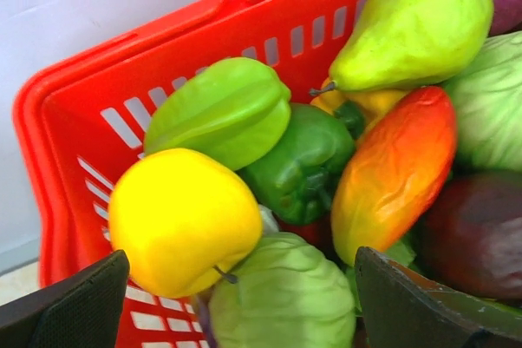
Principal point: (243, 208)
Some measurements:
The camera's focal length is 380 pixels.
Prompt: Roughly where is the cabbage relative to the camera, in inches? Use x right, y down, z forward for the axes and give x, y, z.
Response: 0.7, 2.2, 7.3

